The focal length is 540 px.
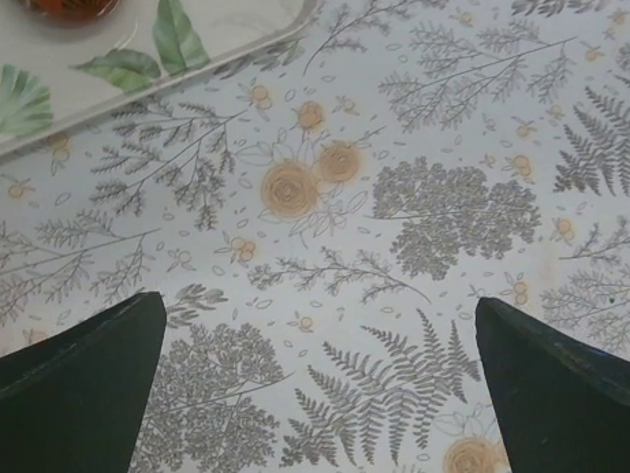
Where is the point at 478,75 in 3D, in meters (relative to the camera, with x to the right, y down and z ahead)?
(0.124, -0.122, 0.404)

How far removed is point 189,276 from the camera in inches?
14.29

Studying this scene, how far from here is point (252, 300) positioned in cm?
36.8

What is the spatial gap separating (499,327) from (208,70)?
1.000ft

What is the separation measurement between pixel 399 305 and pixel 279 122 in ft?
0.510

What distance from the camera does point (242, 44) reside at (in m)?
0.373

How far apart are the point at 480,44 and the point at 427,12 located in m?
0.047

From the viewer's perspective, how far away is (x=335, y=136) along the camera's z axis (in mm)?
385

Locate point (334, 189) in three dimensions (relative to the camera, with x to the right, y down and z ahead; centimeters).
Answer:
(1.4, -3.3, 38.2)

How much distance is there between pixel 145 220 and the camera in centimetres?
36.1

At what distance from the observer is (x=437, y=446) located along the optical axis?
1.251 feet

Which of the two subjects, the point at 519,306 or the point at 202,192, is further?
the point at 519,306

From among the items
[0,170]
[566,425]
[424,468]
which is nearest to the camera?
[566,425]

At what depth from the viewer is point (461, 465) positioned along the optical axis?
0.383 metres

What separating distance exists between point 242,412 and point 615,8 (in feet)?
1.396

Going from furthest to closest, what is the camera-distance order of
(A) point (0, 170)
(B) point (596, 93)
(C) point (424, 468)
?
(B) point (596, 93) → (C) point (424, 468) → (A) point (0, 170)

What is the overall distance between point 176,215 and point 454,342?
21.7cm

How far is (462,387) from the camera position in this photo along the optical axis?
387 mm

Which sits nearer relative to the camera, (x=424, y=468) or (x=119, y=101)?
(x=119, y=101)

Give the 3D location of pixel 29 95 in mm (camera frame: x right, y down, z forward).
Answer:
(-185, -92, 349)

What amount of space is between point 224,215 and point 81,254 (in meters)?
0.097

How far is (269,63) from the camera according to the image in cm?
38.1

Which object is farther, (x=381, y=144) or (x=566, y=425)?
(x=381, y=144)
